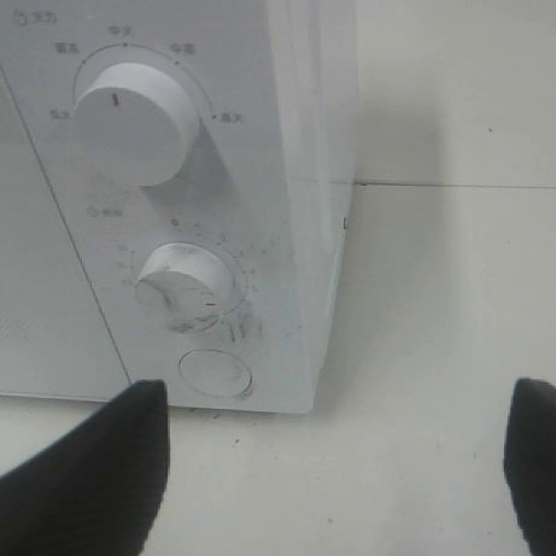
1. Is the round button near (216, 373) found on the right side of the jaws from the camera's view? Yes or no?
No.
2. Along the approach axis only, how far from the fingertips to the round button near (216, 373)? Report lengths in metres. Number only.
0.155
